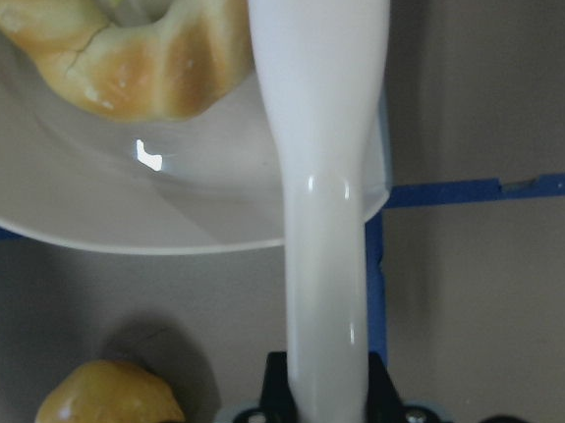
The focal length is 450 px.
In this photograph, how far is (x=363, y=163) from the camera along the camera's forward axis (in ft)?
0.426

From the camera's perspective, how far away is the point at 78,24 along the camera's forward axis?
0.512ft

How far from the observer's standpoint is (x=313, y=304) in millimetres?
127

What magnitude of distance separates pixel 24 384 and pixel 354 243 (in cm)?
21.5

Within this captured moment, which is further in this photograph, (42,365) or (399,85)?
(42,365)

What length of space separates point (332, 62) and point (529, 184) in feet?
0.386

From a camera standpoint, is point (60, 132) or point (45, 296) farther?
point (45, 296)

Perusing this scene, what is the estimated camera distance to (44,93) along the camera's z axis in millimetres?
191

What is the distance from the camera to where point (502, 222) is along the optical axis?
0.196 m

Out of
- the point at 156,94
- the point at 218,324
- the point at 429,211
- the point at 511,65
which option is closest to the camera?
the point at 156,94

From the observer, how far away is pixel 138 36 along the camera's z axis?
15.4cm

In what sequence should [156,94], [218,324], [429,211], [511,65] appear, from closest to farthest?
[156,94], [511,65], [429,211], [218,324]

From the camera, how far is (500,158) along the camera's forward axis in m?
0.188

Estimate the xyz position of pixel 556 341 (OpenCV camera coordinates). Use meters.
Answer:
(0.130, 0.062, 0.211)

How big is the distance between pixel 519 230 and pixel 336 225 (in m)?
0.113

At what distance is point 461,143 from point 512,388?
0.127m

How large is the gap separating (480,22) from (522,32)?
1.7cm

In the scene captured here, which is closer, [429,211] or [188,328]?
[429,211]

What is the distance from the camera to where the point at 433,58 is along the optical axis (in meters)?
0.178

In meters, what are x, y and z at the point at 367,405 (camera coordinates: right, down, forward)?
(0.025, 0.056, 0.131)

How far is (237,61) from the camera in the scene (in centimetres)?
15.0

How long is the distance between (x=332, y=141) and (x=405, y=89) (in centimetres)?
7.5

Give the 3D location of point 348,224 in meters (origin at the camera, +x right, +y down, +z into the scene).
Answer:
(0.018, 0.004, 0.127)
